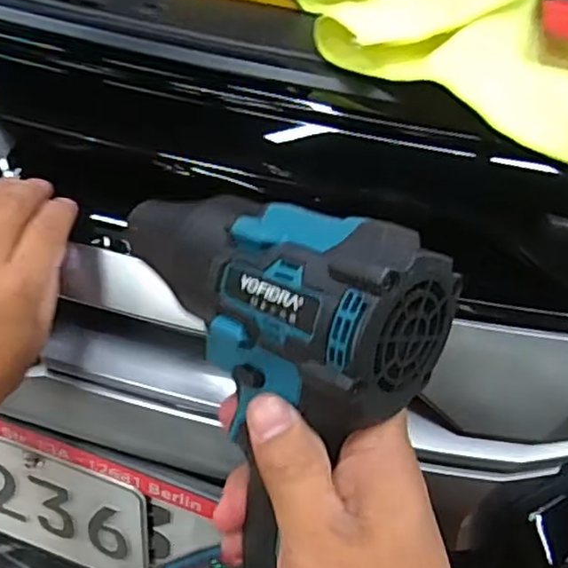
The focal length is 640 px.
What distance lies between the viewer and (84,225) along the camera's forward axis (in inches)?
15.11

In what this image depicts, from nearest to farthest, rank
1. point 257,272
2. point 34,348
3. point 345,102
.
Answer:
point 257,272 → point 34,348 → point 345,102

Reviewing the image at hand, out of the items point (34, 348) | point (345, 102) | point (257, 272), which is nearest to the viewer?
point (257, 272)

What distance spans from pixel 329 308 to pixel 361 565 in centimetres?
8.4

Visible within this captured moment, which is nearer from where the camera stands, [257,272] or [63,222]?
[257,272]

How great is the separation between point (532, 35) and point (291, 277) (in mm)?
292

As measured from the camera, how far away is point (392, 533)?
0.665 feet

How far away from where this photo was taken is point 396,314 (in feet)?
0.687

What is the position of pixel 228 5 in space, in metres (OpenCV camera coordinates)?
(-0.038, -0.176, 0.457)

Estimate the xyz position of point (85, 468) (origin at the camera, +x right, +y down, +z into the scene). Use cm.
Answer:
(-13.5, 12.6, 40.9)

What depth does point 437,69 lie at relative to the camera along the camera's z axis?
0.382m

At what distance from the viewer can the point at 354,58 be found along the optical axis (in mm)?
396

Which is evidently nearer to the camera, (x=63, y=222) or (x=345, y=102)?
(x=63, y=222)

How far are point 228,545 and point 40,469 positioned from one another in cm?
23.3

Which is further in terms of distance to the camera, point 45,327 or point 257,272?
point 45,327

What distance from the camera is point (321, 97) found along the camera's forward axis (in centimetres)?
40.1

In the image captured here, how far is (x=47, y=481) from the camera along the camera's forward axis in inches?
17.01

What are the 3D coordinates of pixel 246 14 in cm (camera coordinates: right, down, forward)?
(-2.7, -16.9, 45.2)

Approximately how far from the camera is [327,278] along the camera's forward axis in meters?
0.211

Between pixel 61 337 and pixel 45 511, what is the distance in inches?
5.89

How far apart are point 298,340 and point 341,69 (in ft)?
0.760

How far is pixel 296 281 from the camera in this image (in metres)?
0.220
